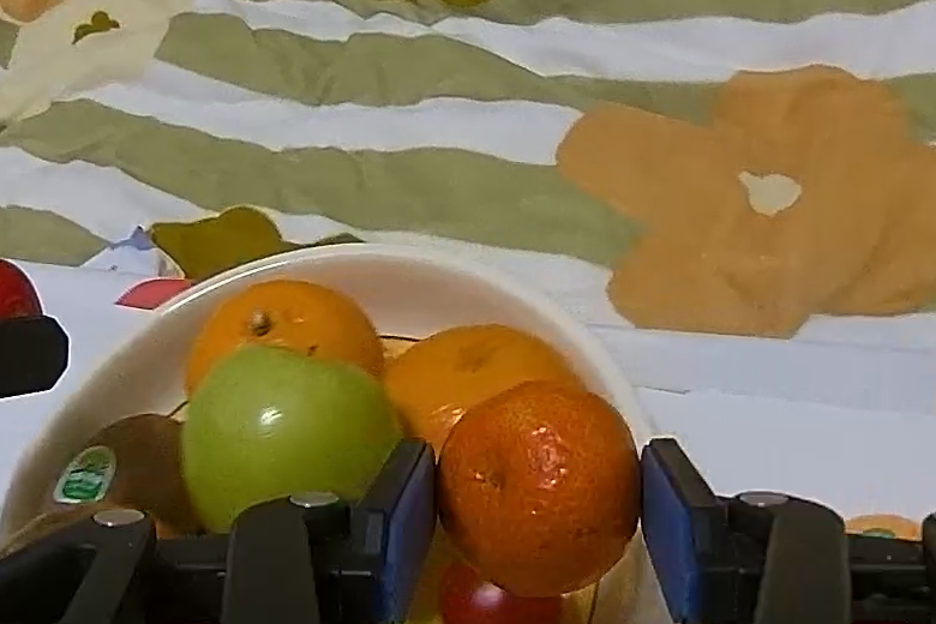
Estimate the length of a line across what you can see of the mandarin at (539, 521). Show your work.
Actual size ≈ 3.4 cm
Endpoints: (539, 382), (539, 597)
Size in the image = 597 - 382 = 215 px
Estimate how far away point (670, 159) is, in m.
0.595
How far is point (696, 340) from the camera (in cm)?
30.8
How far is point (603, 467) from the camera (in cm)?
13.1
